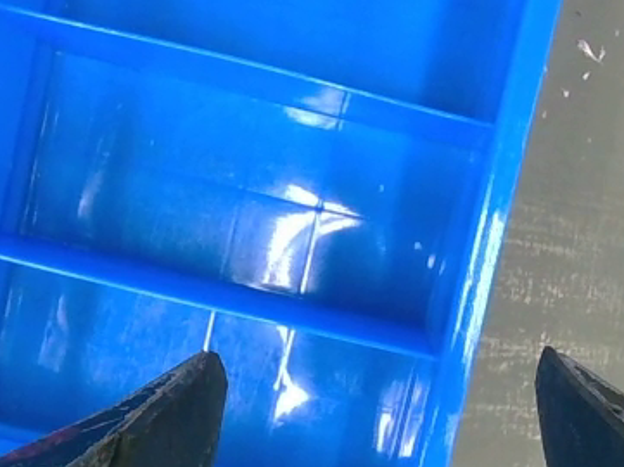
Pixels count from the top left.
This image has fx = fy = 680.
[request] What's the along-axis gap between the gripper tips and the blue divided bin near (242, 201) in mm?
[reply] 132
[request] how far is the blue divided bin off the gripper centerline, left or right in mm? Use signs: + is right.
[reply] -62
